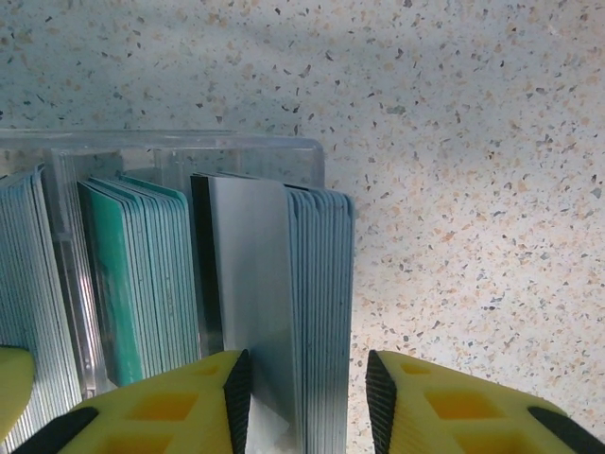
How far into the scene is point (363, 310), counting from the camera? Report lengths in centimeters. 16.8 cm
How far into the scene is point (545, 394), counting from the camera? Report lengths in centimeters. 19.2 cm
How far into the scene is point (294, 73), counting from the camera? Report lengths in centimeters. 13.9 cm
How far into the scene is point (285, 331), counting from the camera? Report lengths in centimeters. 7.8 cm
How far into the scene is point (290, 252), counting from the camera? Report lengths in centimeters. 7.2 cm
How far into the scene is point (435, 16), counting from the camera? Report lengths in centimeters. 13.9 cm
